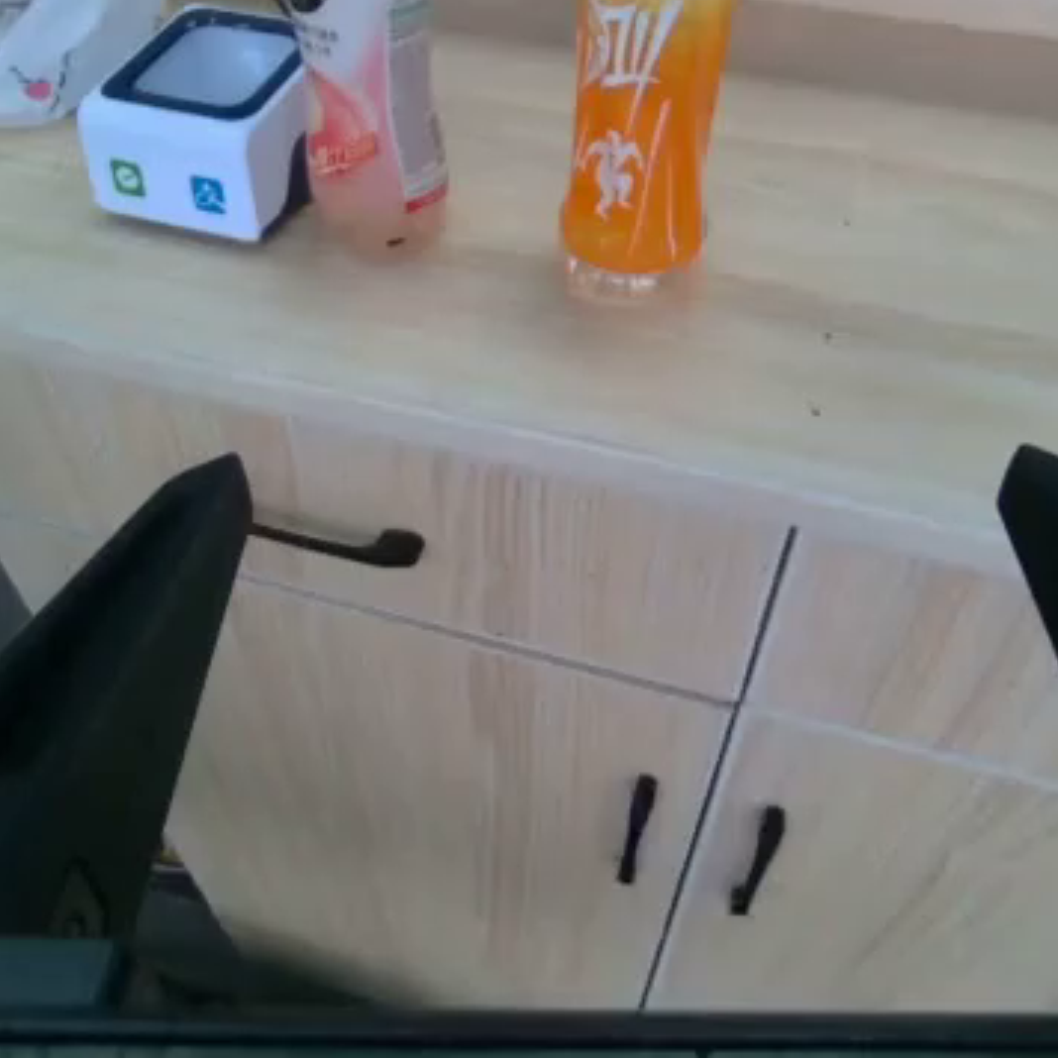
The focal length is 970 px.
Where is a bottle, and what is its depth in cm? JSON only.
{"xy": [381, 102], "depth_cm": 42.3}
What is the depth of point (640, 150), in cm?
40.0
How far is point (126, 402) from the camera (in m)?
0.453
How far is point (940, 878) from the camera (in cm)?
56.5
